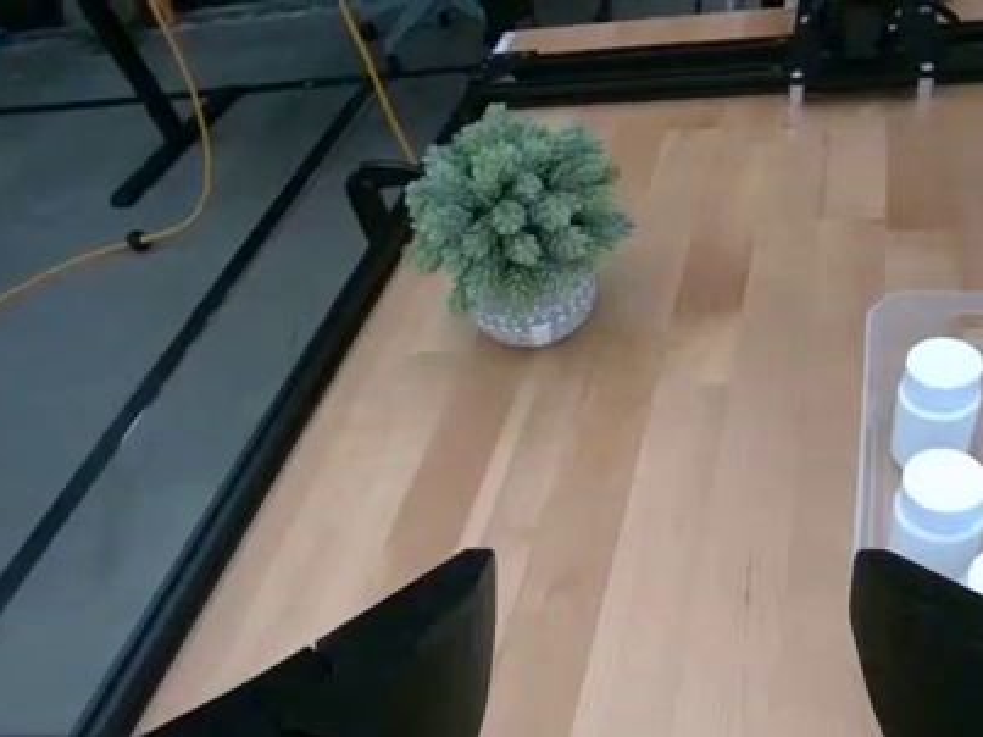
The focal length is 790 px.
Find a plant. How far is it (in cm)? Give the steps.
Location: (520, 220)
Edges: (424, 270), (600, 147)
Span in pixels = sqrt((600 - 424)^2 + (270 - 147)^2) = 215 px
Actual span: about 14.1 cm
Distance = focal length * actual span / span in pixels = 790 * 14.1 / 215 = 51.8 cm
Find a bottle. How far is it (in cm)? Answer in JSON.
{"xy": [945, 364], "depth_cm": 40.0}
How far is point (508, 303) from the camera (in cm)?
51.5
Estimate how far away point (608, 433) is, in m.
0.515
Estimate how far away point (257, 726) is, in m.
0.060
